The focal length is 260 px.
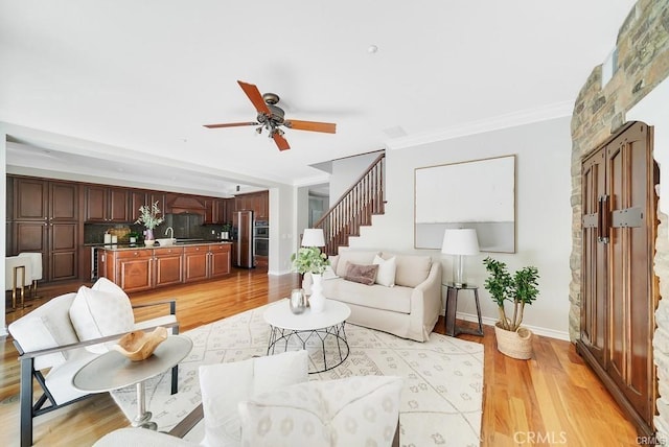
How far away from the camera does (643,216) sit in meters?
1.61

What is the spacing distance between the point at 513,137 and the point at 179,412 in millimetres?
4390

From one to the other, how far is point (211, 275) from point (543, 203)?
6494mm

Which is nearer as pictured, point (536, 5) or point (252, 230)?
point (536, 5)

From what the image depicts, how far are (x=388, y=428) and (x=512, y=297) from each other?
9.40 ft

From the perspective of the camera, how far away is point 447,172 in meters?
3.68

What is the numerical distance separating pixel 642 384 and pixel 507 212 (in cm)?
204

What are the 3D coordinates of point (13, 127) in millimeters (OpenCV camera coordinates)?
(-3871, -1152, 3088)

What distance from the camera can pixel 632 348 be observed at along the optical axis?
1706 mm

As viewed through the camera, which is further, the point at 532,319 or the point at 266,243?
the point at 266,243

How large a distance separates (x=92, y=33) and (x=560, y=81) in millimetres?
3917

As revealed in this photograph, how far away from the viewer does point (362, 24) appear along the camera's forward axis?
1.75 metres

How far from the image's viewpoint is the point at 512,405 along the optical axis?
6.15ft

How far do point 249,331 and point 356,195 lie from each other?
2.93m

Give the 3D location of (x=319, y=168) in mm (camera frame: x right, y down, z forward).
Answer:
(-336, -1216, 5680)

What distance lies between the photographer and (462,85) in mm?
2490

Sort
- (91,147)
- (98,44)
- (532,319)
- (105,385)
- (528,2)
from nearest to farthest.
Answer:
1. (105,385)
2. (528,2)
3. (98,44)
4. (532,319)
5. (91,147)

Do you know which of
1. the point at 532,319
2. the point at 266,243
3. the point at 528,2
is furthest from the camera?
the point at 266,243

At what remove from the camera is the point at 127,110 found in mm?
2924

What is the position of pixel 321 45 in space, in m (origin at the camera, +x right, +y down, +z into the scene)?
(-0.10, -1.34, 1.93)

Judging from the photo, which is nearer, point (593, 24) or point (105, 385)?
point (105, 385)

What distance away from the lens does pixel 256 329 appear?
3223 millimetres

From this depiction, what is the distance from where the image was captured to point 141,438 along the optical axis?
739mm
